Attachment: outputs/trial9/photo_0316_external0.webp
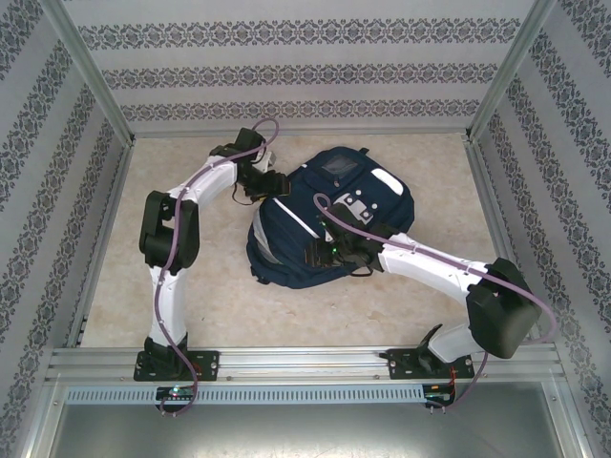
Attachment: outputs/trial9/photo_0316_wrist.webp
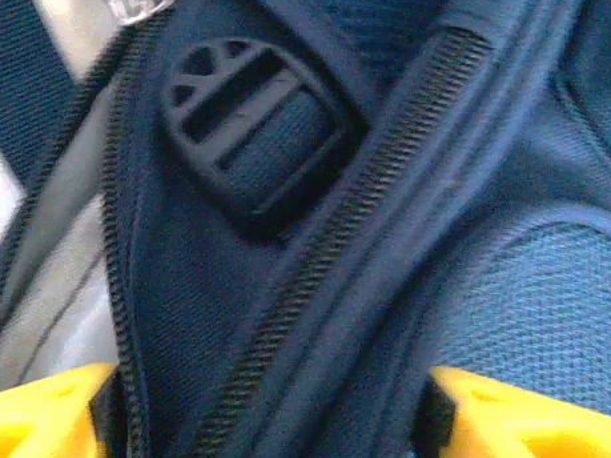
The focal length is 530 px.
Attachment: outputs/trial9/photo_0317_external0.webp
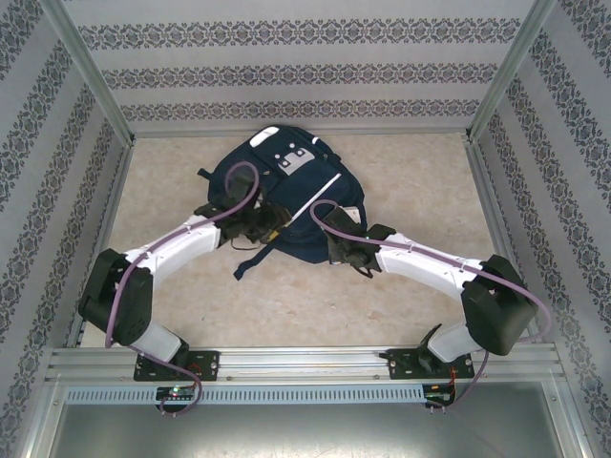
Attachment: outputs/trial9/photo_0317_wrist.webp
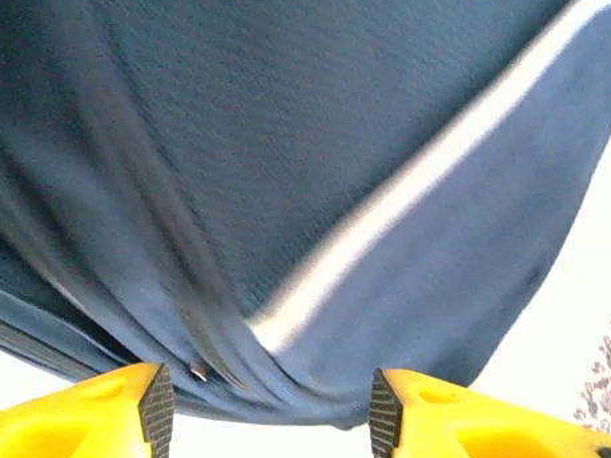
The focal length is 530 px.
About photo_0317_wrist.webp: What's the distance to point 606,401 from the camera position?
roughly 64.1cm
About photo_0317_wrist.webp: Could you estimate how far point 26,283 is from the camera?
roughly 12.3cm
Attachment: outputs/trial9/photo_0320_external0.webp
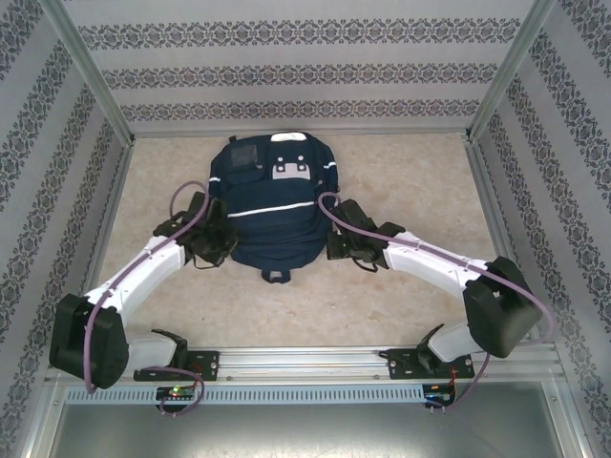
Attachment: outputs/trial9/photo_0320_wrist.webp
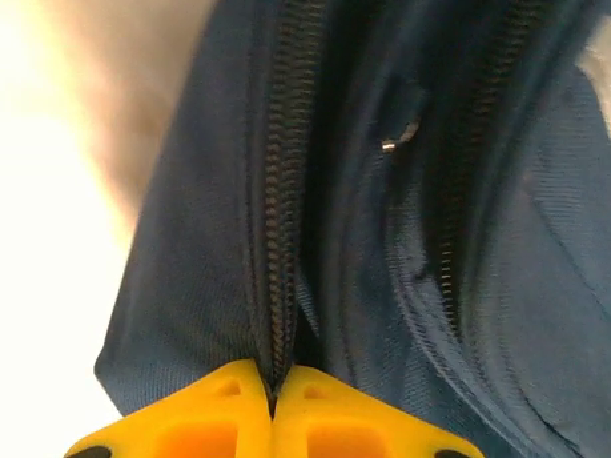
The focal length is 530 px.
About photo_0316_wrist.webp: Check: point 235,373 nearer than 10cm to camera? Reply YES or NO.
YES
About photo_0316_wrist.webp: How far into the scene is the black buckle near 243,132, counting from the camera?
roughly 9.8cm
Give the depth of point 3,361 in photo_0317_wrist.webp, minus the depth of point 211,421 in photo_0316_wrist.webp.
9.6cm
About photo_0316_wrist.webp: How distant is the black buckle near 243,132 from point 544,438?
roughly 6.8cm
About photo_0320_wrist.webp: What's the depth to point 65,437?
roughly 18.7cm
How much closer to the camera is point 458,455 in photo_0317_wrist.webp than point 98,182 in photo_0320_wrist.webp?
9.2cm
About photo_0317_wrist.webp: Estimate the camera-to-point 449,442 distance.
roughly 6.9cm
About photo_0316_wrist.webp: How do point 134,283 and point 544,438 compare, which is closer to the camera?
point 544,438
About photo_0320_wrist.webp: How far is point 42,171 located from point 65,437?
roughly 10.1cm
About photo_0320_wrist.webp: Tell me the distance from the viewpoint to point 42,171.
roughly 14.7cm
